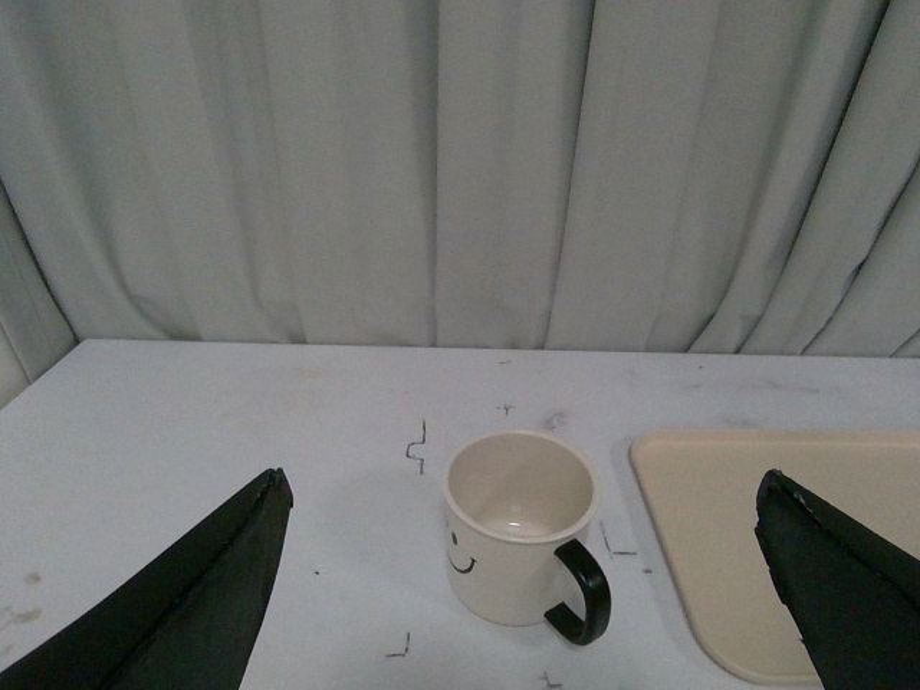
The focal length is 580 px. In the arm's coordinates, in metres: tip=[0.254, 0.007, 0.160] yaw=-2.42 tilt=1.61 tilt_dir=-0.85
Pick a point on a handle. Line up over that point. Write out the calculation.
Handle: at (580, 631)
Going straight down, the gripper lands: below the image
Offset right in the image ≈ 0.069 m
Offset up in the image ≈ 0.133 m
Image right, in the arm's axes = (cos(yaw), sin(yaw)) = (cos(-2.42), sin(-2.42)) = (-0.751, -0.661)
Image up, in the arm's axes = (-sin(yaw), cos(yaw)) = (0.661, -0.751)
Move = offset right * image right + offset up * image up = 0.069 * (-0.751, -0.661) + 0.133 * (0.661, -0.751) = (0.036, -0.145) m
New position = tip + move = (0.254, 0.007) + (0.036, -0.145) = (0.290, -0.138) m
Distance to move = sqrt(0.036^2 + (-0.145)^2) = 0.149 m
Lined up already (within 0.02 m)? 0.149 >= 0.02, so no
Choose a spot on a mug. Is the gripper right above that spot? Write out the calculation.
Mug: at (519, 489)
Going straight down, the gripper lands: below the image
Offset right in the image ≈ 0.042 m
Offset up in the image ≈ 0.229 m
Image right, in the arm's axes = (cos(yaw), sin(yaw)) = (cos(-2.42), sin(-2.42)) = (-0.751, -0.661)
Image up, in the arm's axes = (-sin(yaw), cos(yaw)) = (0.661, -0.751)
Move = offset right * image right + offset up * image up = 0.042 * (-0.751, -0.661) + 0.229 * (0.661, -0.751) = (0.120, -0.200) m
New position = tip + move = (0.254, 0.007) + (0.120, -0.200) = (0.374, -0.193) m
Distance to move = sqrt(0.120^2 + (-0.200)^2) = 0.233 m
Lined up (within 0.02 m)? 0.233 >= 0.02, so no
